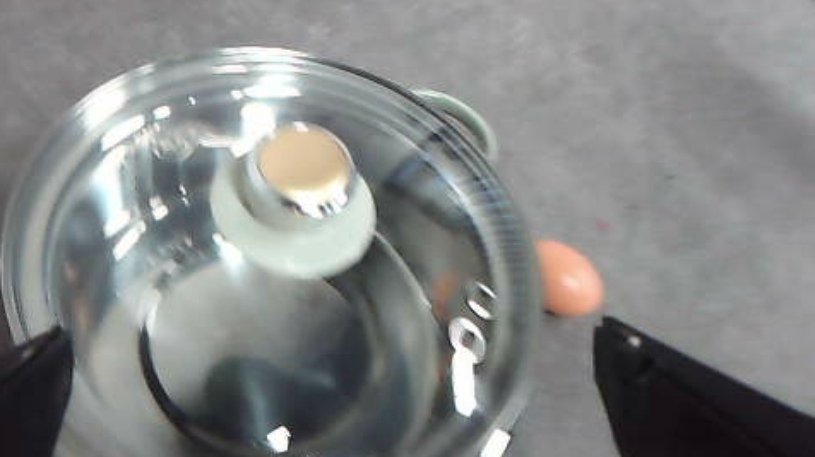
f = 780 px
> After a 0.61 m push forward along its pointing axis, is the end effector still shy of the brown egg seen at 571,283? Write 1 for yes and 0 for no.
0
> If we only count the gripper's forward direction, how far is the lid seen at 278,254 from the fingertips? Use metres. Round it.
0.17
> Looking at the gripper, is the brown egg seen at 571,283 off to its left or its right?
right
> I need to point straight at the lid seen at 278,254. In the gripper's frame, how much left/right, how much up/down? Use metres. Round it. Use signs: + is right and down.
[-0.02, 0.06]
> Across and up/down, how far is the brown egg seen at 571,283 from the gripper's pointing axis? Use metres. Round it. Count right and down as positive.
[0.15, 0.16]
